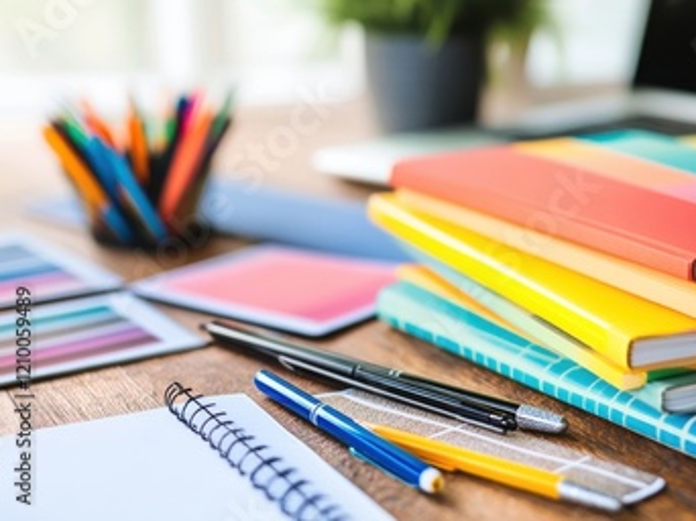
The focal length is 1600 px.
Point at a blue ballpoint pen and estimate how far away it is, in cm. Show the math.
Location: (351, 434)
Opposite edges: (255, 375), (440, 489)
Apparent size = √((440 − 255)² + (489 − 375)²) = 217 px
Physical size ≈ 9.2 cm
Depth = focal length × physical size / apparent size = 1600 × 9.2 / 217 = 67.8 cm
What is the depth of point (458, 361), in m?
0.782
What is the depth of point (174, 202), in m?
0.957
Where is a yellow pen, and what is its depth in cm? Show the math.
Location: (497, 469)
Opposite edges: (365, 424), (621, 505)
Apparent size = √((621 − 365)² + (505 − 424)²) = 269 px
Physical size ≈ 11.1 cm
Depth = focal length × physical size / apparent size = 1600 × 11.1 / 269 = 66.0 cm
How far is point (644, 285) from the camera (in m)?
0.695
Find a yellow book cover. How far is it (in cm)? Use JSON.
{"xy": [540, 283], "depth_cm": 72.7}
